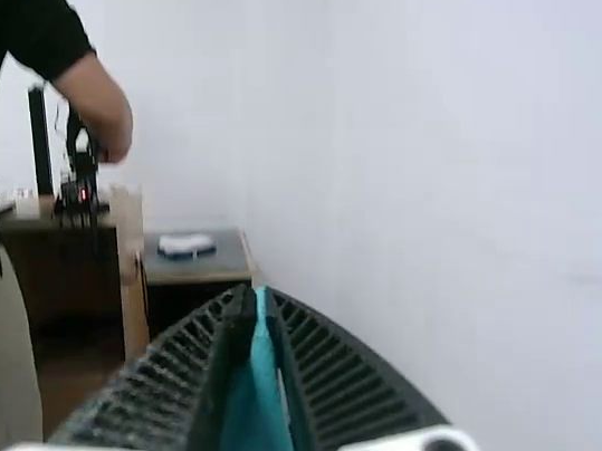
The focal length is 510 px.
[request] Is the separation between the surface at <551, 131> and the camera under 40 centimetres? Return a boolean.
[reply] false
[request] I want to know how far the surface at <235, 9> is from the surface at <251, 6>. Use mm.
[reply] 52 millimetres
